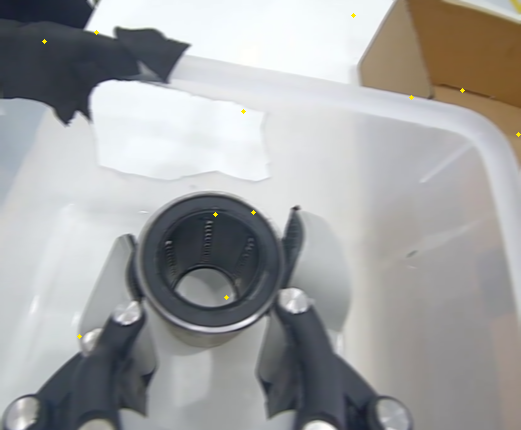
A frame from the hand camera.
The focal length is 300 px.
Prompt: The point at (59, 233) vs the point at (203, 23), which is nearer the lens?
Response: point at (59, 233)

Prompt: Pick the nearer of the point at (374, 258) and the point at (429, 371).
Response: point at (429, 371)

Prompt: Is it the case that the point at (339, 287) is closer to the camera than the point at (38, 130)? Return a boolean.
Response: True

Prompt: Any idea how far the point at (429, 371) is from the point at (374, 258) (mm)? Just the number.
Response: 64

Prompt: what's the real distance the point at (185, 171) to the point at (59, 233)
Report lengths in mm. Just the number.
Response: 85

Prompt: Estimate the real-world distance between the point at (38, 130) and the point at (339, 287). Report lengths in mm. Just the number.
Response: 148

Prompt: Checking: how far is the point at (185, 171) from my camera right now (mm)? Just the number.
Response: 143

